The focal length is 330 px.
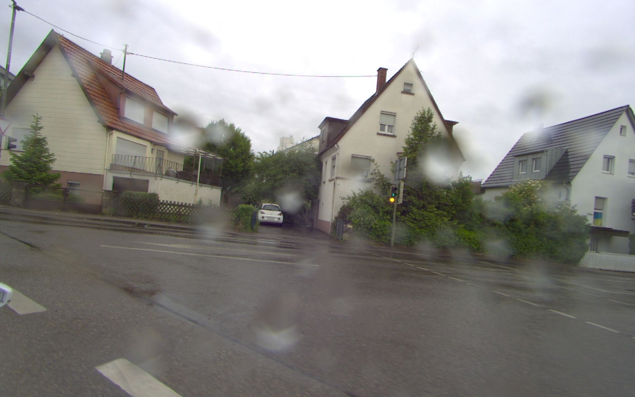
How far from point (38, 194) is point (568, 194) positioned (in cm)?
3143

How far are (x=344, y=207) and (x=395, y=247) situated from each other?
4107mm

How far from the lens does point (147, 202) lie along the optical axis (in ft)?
49.0

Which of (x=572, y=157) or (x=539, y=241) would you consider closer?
(x=539, y=241)

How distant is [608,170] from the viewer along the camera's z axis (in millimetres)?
23815

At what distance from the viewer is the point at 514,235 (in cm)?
1818

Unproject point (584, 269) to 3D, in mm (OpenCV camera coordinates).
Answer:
(14348, 3252, 17652)

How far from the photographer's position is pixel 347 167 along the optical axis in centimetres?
1967

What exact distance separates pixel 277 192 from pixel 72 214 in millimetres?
12147

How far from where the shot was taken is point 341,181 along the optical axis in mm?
19607

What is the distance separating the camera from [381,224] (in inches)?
661

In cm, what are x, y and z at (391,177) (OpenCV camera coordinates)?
(451, -180, 2020)

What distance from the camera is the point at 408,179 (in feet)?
58.5

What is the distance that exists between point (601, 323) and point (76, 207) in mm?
18193

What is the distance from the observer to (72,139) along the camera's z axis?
712 inches

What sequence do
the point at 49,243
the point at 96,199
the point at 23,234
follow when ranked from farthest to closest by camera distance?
the point at 96,199
the point at 23,234
the point at 49,243

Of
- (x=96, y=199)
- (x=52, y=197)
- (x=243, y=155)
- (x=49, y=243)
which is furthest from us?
(x=243, y=155)

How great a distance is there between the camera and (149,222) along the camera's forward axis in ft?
46.0

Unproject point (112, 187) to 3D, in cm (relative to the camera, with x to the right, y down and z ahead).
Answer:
(-1129, -103, 1784)

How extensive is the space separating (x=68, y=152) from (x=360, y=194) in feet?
53.5

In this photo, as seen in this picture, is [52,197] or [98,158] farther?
[98,158]

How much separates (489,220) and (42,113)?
2594 cm

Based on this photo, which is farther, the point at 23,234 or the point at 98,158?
the point at 98,158
